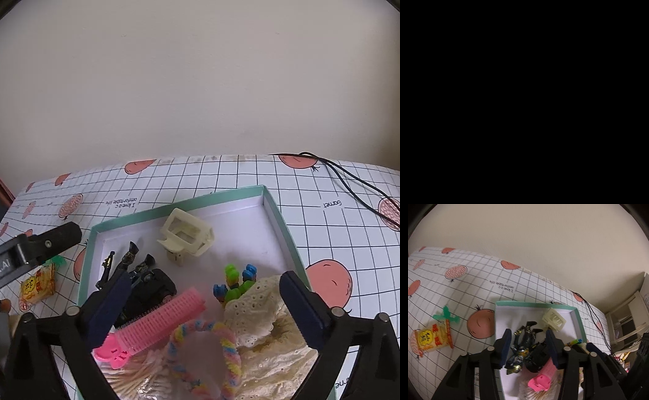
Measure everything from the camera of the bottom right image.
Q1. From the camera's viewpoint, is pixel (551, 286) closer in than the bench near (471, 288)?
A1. No

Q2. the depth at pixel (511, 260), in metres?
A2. Around 0.304 m

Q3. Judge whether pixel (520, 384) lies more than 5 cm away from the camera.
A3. Yes

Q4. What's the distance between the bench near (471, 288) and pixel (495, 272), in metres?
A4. Around 0.085 m

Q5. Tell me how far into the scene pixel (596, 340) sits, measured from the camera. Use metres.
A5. Around 0.275 m

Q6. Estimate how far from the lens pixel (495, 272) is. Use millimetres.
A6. Around 241 mm

